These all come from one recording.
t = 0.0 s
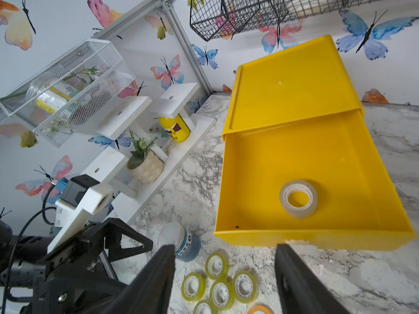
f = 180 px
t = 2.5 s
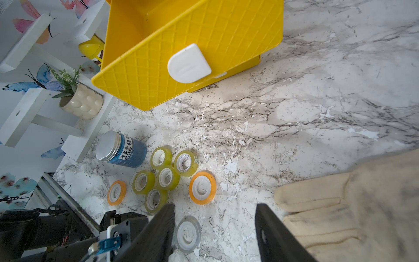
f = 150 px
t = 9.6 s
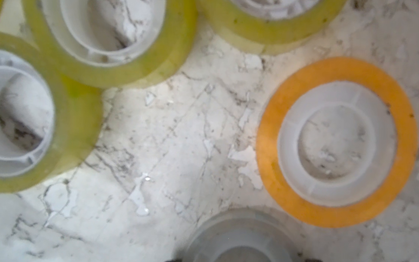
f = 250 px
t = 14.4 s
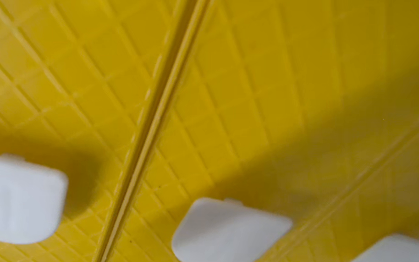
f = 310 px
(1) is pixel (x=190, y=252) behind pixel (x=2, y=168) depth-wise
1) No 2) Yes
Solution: 2)
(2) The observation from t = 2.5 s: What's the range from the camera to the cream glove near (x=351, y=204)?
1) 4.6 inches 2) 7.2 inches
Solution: 2)
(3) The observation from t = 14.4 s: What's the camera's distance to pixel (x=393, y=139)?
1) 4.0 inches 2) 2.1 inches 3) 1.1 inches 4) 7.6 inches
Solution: 1)
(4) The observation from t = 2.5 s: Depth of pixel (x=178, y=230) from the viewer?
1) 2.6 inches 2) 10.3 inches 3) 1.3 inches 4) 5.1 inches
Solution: 2)
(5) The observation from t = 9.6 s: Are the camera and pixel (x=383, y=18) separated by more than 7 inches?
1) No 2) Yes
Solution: 1)
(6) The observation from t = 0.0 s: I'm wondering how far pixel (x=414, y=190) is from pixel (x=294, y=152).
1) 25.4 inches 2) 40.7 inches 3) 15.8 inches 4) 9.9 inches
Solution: 4)
